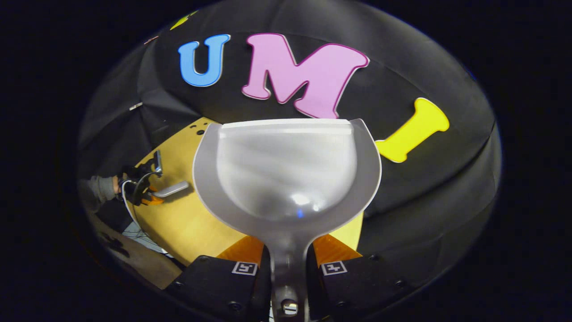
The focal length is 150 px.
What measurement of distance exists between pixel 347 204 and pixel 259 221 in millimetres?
94

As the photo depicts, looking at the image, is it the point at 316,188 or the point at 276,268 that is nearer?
the point at 276,268

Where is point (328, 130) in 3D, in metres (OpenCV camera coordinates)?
(0.052, -0.049, 0.170)

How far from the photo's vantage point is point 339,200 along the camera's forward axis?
0.488 feet

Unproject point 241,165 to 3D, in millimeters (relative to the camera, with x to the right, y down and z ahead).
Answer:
(-55, 2, 168)

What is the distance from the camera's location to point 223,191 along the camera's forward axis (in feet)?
0.50

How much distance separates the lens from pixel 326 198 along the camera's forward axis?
0.15 m

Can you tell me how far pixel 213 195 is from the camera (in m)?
0.13

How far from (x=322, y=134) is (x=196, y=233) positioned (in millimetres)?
375

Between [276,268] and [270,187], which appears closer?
[276,268]

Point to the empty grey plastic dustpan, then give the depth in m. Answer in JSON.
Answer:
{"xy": [286, 174], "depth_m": 0.166}

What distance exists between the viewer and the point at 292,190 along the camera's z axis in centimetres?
16.1

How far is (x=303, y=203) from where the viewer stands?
0.507 ft

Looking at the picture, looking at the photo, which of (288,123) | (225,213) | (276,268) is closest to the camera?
(276,268)

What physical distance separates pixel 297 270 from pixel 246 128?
180 mm

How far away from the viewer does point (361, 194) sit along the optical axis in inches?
5.04

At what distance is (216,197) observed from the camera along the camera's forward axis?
0.14 metres
